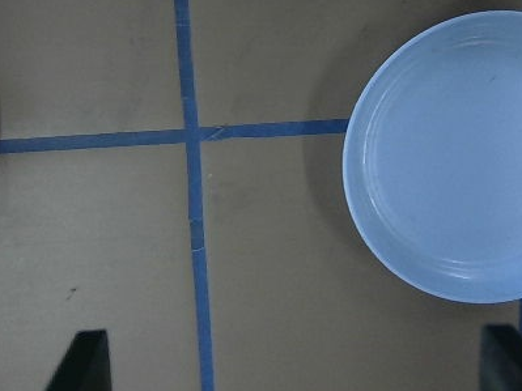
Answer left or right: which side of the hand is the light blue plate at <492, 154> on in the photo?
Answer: right
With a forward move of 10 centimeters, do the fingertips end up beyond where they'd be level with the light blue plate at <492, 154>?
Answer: no
